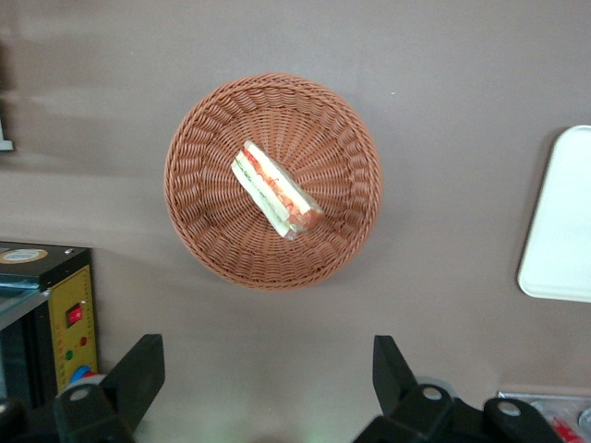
The basket at (199, 232) lies at a distance from the tray at (563, 232) of about 554mm.
The real-world width of the basket is close to 290mm.
Looking at the sandwich and the basket, the one further back is the basket.
